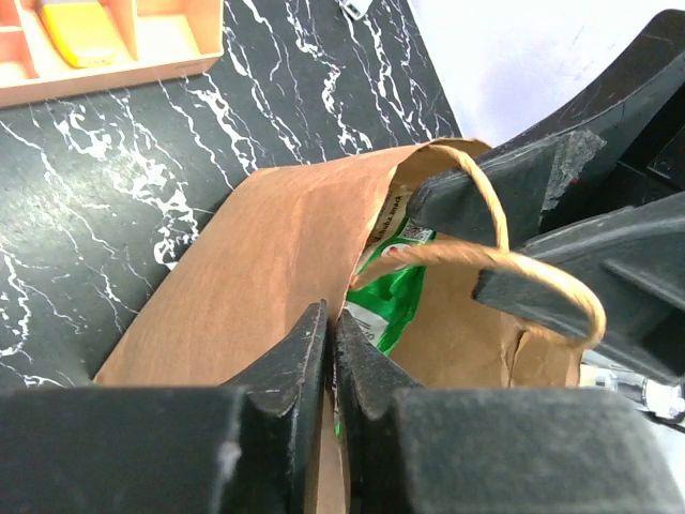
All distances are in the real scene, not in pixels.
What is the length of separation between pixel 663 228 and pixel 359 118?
1.662 ft

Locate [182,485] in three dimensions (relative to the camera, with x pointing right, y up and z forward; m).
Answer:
(-0.010, -0.016, 0.029)

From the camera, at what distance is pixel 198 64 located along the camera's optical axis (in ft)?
1.34

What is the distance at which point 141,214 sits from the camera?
0.39 m

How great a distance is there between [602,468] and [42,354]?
0.41 metres

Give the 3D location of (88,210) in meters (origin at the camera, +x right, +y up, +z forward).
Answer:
(-0.217, 0.044, 0.366)

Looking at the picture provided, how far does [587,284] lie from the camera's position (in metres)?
0.11

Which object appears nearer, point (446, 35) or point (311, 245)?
point (311, 245)

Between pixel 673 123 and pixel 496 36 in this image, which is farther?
pixel 496 36

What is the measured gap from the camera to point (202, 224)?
1.406ft

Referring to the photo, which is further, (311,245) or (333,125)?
(333,125)

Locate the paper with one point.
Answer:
[269, 258]

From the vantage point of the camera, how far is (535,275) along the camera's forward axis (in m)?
0.10

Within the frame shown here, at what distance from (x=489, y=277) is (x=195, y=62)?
39.3 cm

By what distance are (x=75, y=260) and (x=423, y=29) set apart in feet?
2.00

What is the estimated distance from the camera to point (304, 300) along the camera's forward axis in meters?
0.16

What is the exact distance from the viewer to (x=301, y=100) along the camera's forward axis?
51.4 centimetres

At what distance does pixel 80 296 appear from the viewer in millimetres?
359
